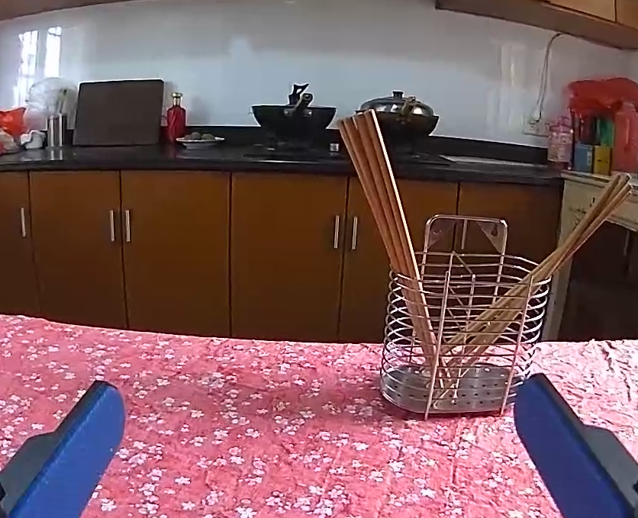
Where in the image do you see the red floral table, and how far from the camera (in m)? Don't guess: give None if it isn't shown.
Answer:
[245, 514], 0.27 metres
